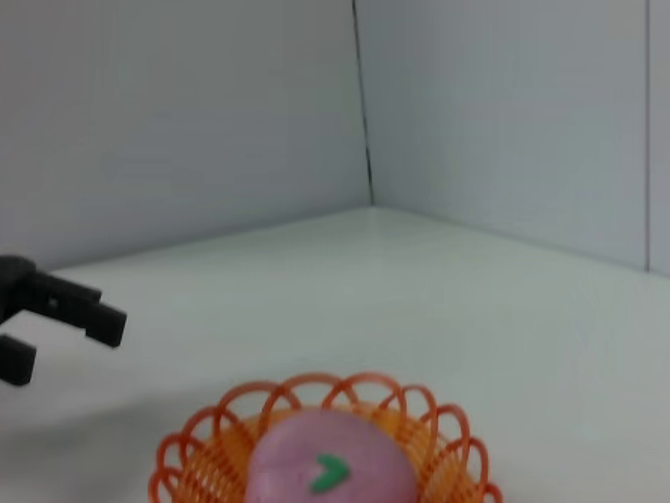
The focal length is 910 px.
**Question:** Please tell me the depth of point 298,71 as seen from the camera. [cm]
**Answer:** It's roughly 94.7cm from the lens.

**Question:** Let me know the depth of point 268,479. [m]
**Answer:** Maybe 0.338m.

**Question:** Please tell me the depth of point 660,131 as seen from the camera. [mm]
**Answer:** Close to 649mm.

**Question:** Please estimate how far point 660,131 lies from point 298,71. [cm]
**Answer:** 41.5cm or so.

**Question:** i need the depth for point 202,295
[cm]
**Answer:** About 73.9cm from the camera.

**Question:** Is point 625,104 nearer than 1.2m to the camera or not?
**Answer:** yep

